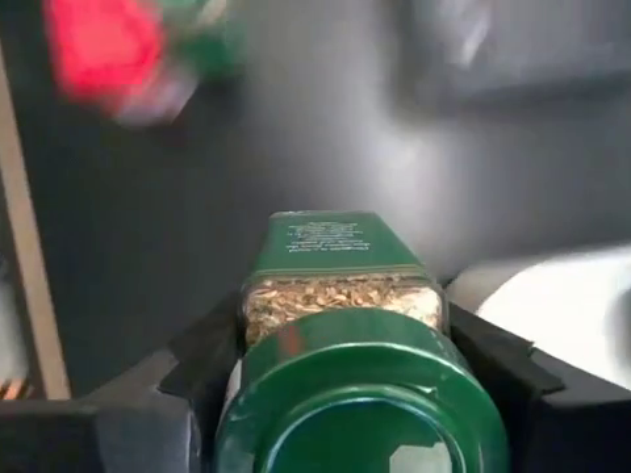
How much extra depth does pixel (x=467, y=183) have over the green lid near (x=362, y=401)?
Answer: Roughly 254 mm.
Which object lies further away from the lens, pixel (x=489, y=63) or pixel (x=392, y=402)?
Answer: Pixel (x=489, y=63), by depth.
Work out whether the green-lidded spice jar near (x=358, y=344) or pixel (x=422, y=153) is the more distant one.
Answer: Pixel (x=422, y=153) is further away.
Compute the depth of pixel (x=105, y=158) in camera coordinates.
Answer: Pixel (x=105, y=158) sits about 302 mm away.
